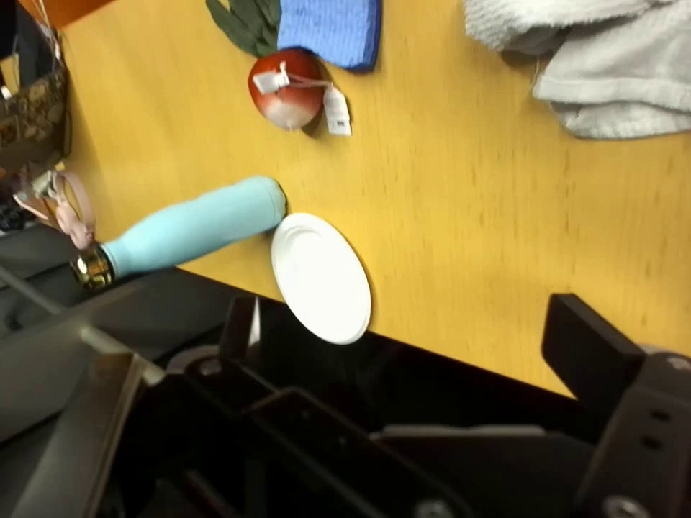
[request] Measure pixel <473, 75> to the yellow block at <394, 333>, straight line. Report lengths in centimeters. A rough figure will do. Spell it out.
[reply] Not in frame
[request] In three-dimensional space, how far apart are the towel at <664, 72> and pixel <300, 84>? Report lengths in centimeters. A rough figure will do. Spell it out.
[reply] Twenty-nine centimetres
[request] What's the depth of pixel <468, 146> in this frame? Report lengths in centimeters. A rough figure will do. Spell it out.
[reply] Forty-seven centimetres
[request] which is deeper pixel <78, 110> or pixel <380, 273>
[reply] Pixel <78, 110>
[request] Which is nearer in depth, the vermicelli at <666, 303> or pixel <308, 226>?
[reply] Vermicelli not visible
